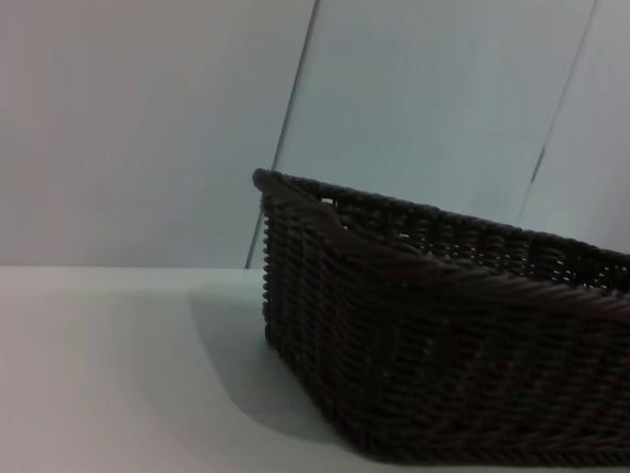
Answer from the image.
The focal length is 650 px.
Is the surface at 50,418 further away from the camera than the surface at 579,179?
No
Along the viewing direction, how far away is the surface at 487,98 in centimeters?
65.0
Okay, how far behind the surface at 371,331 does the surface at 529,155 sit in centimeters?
37.5
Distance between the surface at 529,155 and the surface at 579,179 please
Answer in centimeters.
10.6
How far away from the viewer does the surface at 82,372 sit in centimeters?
36.8
